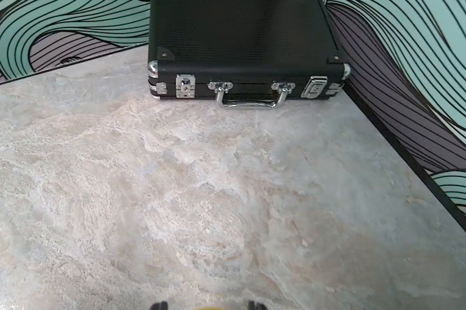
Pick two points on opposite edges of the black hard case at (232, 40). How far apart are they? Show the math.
Real size ≈ 29.3 cm
Endpoints: (149, 37), (340, 44)
Size in the image = √((340 - 149)² + (44 - 37)²) = 191 px
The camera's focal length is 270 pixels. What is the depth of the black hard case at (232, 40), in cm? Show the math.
Depth = focal length × real size / size in the image = 270 × 29.3 / 191 = 41.4 cm
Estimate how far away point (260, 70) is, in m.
0.391
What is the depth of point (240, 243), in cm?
33.5
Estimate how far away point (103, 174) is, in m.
0.361
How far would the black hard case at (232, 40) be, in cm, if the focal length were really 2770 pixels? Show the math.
Depth = focal length × real size / size in the image = 2770 × 29.3 / 191 = 424.9 cm
